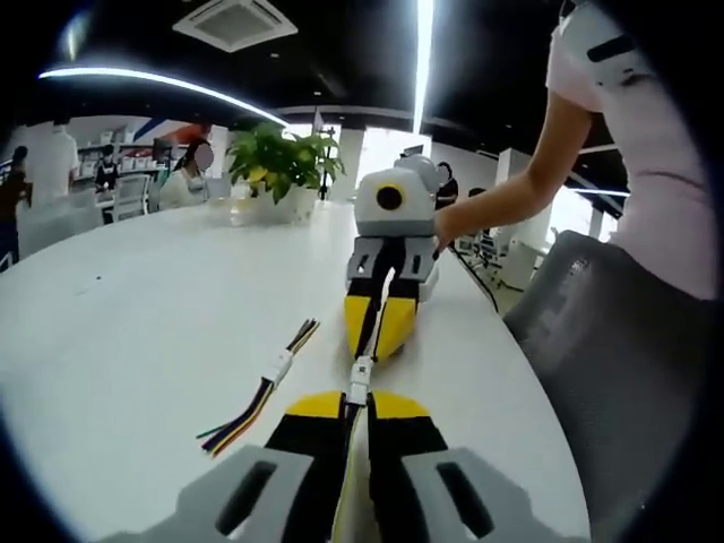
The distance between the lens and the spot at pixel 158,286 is 22.8 centimeters.
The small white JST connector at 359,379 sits 13.4 centimeters from the camera.
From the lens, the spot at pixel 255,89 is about 307.5 centimeters away.
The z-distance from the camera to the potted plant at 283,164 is 59.1 centimeters.
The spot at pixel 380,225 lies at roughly 22.8 centimeters from the camera.
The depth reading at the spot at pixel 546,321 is 23.3 centimeters.
